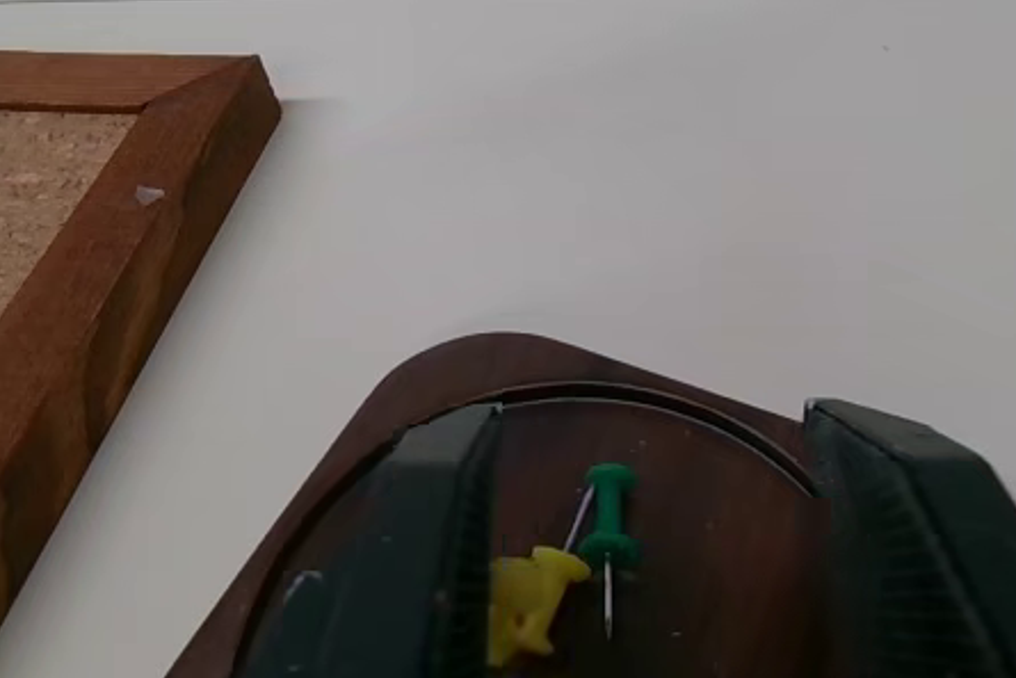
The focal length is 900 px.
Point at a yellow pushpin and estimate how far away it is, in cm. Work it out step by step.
Location: (526, 585)
Opposite edges: (536, 653), (542, 546)
Apparent size = sqrt((542 - 536)**2 + (653 - 546)**2) = 107 px
Actual size ~ 1.4 cm
Depth = focal length * actual size / apparent size = 900 * 1.4 / 107 = 11.8 cm
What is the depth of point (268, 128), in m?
0.190
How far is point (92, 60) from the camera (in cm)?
20.3
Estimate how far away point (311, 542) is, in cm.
11.5
